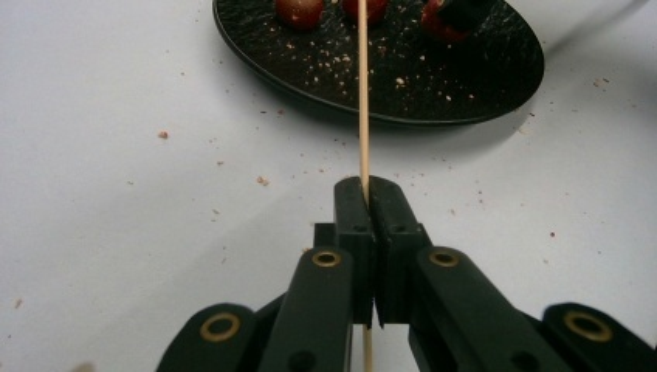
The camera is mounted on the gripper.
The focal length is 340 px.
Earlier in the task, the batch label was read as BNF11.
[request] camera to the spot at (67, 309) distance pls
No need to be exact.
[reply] The camera is 11 centimetres from the spot at (67, 309).
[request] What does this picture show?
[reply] A black gripper holds a thin wooden skewer over a white surface scattered with crumbs, near a black plate with small round red items on it.
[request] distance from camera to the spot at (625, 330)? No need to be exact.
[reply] 5 centimetres.
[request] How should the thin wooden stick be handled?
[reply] Grip it firmly but gently and keep it straight so it doesn't snap or slip.
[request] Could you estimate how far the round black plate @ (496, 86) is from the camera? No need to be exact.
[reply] Roughly 19 centimetres from the viewpoint.
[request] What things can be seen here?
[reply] A black gripper, a wooden skewer, a black plate, small round red items, crumbs and a white surface.
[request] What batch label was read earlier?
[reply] It was BNF11.
